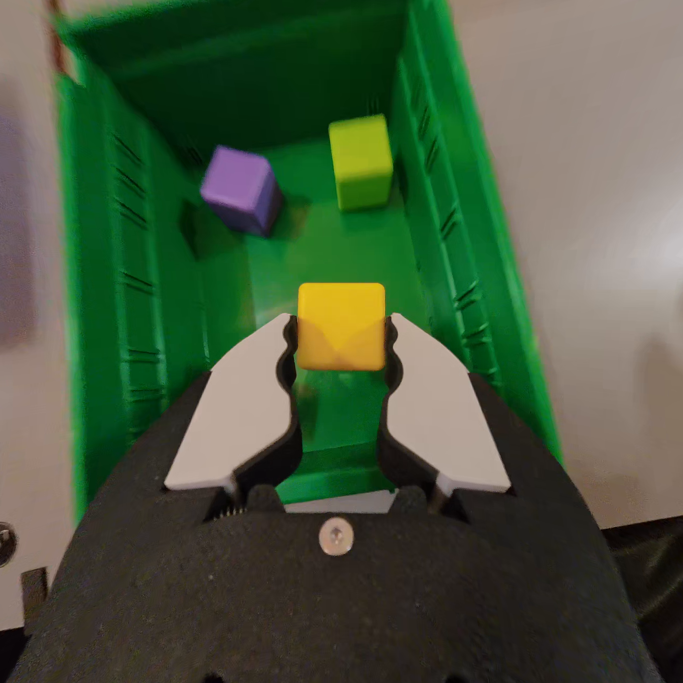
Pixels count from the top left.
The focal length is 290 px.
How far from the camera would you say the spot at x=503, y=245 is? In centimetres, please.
13.0
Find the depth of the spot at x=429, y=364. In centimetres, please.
9.7
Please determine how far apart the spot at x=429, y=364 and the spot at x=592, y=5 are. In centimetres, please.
39.2
